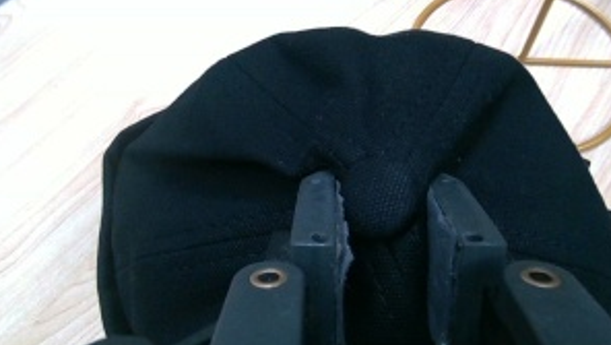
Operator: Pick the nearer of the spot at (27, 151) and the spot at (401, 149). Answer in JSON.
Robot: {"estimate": "spot at (401, 149)"}
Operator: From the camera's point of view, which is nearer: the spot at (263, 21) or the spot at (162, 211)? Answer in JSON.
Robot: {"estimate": "spot at (162, 211)"}
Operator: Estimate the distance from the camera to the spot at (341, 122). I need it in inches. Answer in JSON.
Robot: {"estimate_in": 5.0}
